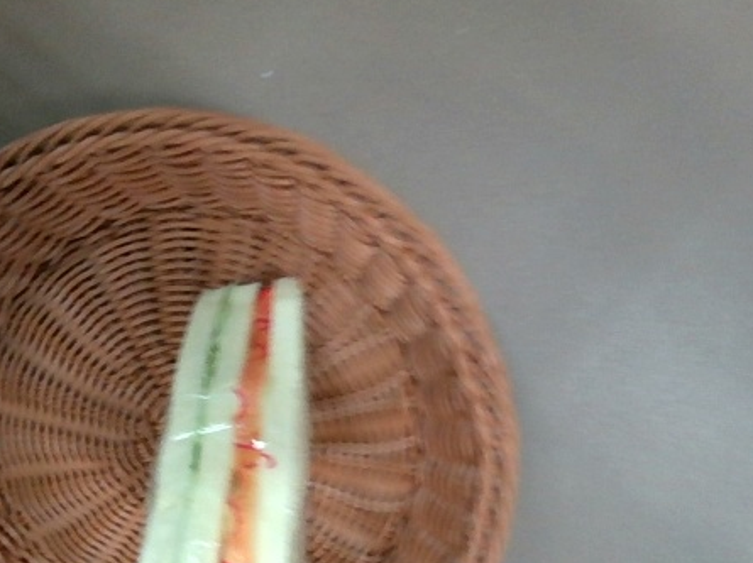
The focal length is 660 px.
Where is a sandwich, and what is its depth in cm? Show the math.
Location: (229, 479)
Edge pixels: (154, 476), (305, 482)
Size in pixels = √((305 − 154)² + (482 − 476)²) = 151 px
Real size ≈ 6.0 cm
Depth = focal length × real size ÷ size in pixels = 660 × 6.0 ÷ 151 = 26.2 cm
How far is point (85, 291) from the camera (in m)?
0.310
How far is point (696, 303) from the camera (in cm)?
31.2
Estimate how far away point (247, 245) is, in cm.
30.6
